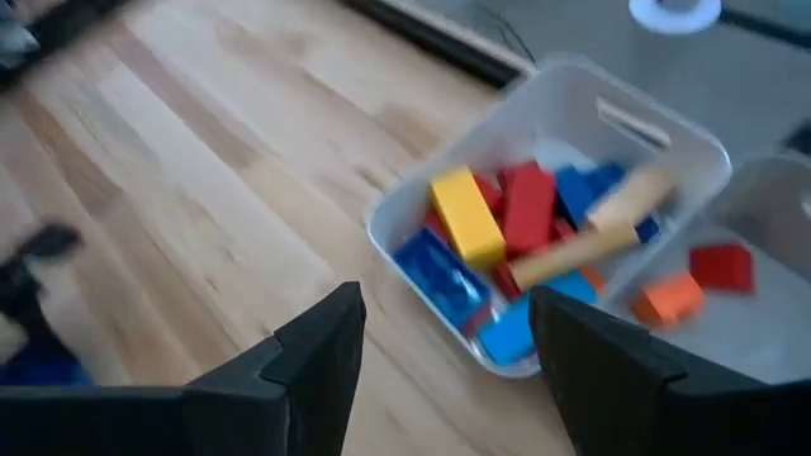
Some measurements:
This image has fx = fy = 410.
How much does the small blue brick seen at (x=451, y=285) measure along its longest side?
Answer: 6.4 centimetres
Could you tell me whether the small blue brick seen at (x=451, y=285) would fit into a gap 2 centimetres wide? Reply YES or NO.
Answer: NO
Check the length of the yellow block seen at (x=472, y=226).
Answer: 7.0 centimetres
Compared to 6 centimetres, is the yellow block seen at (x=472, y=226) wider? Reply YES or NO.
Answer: NO
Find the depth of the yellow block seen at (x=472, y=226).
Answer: 27.1 centimetres
